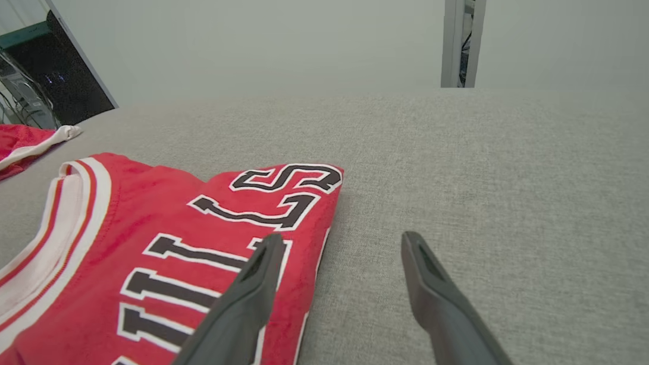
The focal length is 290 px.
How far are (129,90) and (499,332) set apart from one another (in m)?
1.09

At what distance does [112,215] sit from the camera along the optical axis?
0.17 metres

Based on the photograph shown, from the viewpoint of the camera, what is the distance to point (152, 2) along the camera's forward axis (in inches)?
28.13

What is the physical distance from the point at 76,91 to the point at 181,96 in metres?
1.02

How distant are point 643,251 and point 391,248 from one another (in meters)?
0.12

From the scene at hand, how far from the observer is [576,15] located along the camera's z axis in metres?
0.47

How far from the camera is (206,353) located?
0.06 metres

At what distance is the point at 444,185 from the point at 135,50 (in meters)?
0.91

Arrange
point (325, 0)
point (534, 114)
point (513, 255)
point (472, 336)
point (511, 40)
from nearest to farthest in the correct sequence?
1. point (472, 336)
2. point (513, 255)
3. point (534, 114)
4. point (511, 40)
5. point (325, 0)

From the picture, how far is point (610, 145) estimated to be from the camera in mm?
198

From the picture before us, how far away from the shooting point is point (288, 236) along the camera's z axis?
0.14m

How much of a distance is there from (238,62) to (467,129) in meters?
0.63

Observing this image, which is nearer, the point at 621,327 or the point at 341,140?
the point at 621,327

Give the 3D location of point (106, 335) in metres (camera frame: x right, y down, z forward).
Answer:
(-0.087, 0.061, 0.112)

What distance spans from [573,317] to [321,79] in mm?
656

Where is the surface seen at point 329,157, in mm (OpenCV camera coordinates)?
(4, -20, 240)

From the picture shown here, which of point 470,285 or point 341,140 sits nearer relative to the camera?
point 470,285

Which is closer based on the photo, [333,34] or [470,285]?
[470,285]

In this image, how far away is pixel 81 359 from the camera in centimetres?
10.9

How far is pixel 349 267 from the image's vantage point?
154 millimetres

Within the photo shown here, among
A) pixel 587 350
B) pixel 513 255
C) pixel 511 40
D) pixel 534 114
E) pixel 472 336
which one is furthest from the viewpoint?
pixel 511 40

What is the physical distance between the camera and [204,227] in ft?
0.49

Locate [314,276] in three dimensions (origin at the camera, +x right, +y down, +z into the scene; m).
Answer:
(-0.005, 0.044, 0.133)
